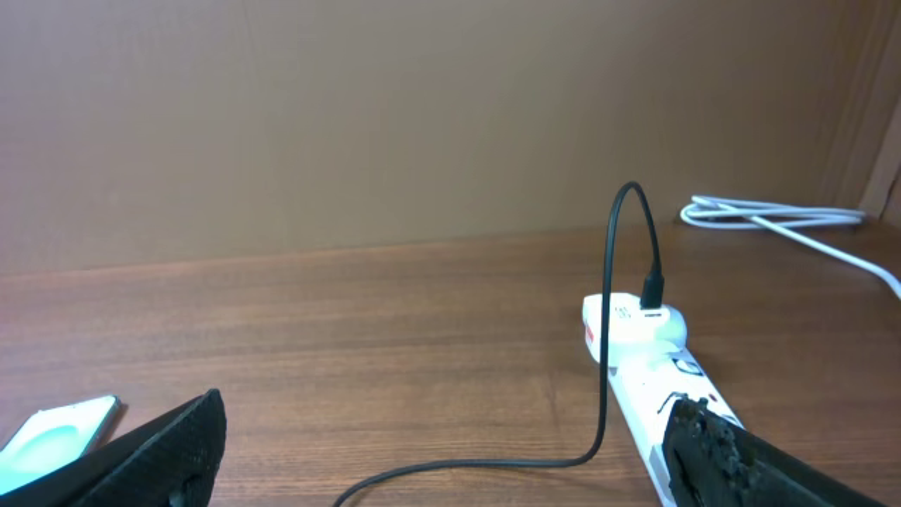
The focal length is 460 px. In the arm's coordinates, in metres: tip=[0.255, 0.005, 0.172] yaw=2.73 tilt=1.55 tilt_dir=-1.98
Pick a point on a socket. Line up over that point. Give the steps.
Socket: pixel (648, 366)
Where the gripper would land: below the picture
Error right in the picture: about 0.135 m
Error up in the picture: about 0.195 m
Picture right, in the arm's axes = (cos(yaw), sin(yaw)) = (cos(2.73), sin(2.73)) = (-0.916, 0.400)
Picture up, in the arm's axes = (-sin(yaw), cos(yaw)) = (-0.400, -0.916)
Move = error right * picture right + error up * picture up = 0.135 * (-0.916, 0.400) + 0.195 * (-0.400, -0.916) = (-0.202, -0.125) m
Target = tip + move = (0.255, 0.005) + (-0.202, -0.125) = (0.053, -0.120) m
Length of the move = sqrt((-0.202)^2 + (-0.125)^2) = 0.238 m
Lined up already (within 0.02 m)? 0.238 >= 0.02, so no
